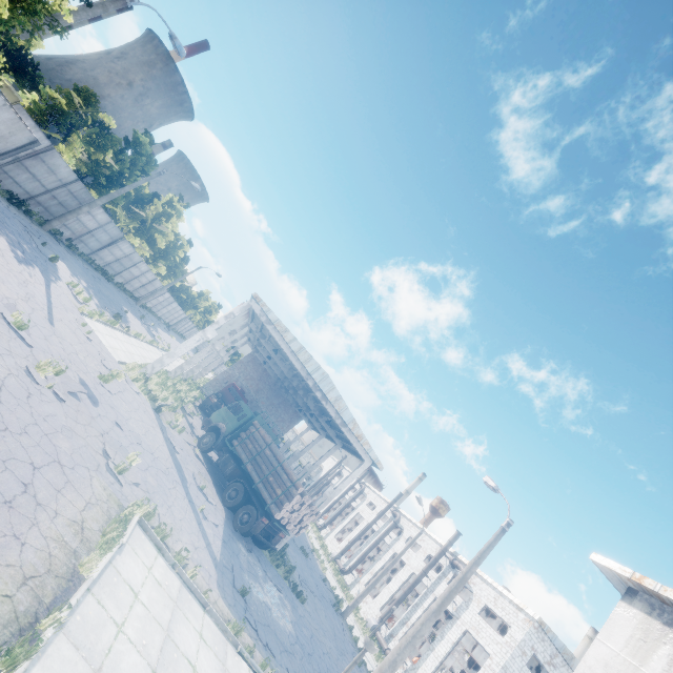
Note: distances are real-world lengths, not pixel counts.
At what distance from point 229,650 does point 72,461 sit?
250 inches

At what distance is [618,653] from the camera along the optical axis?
622cm

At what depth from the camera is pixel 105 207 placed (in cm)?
3162

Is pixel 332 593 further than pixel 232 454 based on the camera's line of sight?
Yes

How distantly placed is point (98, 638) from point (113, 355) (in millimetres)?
14458

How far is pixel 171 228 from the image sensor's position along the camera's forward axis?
39.5m

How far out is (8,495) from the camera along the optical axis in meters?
5.85

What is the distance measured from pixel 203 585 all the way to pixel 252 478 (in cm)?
766

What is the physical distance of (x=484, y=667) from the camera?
2469cm

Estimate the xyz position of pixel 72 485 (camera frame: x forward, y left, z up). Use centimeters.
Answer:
(755, 593, -334)

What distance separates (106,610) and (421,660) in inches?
1293

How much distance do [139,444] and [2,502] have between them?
23.7 ft

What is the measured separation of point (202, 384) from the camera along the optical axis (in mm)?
43875

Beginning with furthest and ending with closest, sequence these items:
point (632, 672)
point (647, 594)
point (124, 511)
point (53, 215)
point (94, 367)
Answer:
point (53, 215) > point (94, 367) > point (124, 511) > point (647, 594) > point (632, 672)

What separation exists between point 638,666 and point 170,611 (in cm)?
929

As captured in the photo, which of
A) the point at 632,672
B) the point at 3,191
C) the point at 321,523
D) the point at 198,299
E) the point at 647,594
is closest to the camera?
the point at 632,672

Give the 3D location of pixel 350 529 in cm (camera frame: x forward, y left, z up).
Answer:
(7569, -319, -4340)

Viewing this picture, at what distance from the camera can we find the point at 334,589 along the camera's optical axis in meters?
29.7

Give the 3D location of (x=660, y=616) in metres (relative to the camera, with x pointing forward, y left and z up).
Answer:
(6.29, -6.07, -5.24)

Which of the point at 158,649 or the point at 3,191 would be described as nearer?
the point at 158,649

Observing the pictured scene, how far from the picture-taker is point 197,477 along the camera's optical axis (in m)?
16.2

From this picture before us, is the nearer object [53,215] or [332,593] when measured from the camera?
[53,215]

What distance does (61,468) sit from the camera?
761 cm
